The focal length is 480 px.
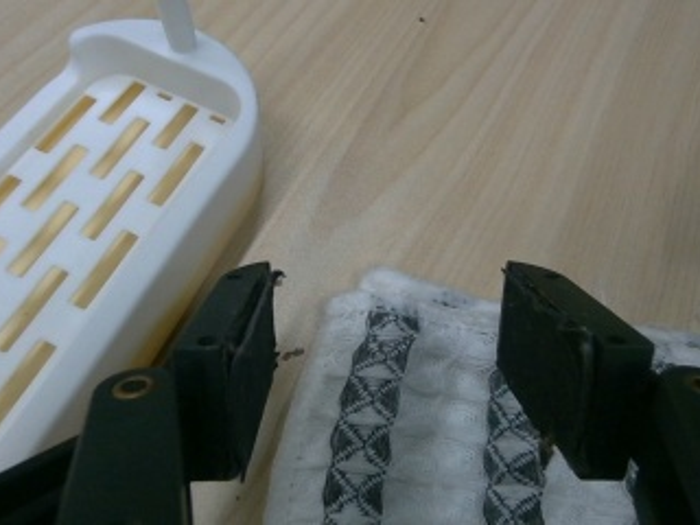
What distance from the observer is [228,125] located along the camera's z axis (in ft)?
0.43

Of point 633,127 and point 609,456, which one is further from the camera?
point 633,127

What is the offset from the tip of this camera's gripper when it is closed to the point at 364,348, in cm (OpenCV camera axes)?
(-0.7, 1.5, 0.5)

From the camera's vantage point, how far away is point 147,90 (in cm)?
13.5

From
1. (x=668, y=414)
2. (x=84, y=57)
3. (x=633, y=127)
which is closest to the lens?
(x=668, y=414)

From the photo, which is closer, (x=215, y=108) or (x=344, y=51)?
(x=215, y=108)

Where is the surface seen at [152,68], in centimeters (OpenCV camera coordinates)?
(-5.5, -5.4, 13.0)

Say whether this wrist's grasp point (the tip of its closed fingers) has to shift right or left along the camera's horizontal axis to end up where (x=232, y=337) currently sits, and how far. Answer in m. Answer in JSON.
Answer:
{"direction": "left", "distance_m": 0.028}

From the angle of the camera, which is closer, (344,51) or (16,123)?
(16,123)

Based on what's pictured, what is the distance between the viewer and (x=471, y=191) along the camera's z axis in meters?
0.15

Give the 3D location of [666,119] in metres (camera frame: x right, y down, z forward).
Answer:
(0.113, -0.051, 0.168)

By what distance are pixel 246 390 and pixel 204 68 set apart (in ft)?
0.29

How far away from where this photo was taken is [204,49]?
0.13m

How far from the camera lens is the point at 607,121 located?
0.543 feet

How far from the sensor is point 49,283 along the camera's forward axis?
111mm

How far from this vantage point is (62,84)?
130 mm

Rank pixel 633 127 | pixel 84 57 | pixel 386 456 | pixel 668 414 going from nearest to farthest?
pixel 668 414 → pixel 386 456 → pixel 84 57 → pixel 633 127

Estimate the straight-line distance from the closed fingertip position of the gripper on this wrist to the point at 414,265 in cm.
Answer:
2.4

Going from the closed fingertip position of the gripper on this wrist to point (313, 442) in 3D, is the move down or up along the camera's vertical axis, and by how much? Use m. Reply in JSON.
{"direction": "down", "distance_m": 0.035}

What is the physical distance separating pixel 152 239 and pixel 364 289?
5.4cm

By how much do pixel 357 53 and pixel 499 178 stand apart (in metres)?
0.07

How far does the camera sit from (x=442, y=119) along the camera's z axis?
0.16m

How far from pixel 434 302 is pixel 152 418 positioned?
83 mm

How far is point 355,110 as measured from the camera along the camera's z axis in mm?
157

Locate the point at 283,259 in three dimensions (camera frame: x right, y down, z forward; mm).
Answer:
(-19, -1, 132)

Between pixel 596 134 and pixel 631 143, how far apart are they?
0.49 inches

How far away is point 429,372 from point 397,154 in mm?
71
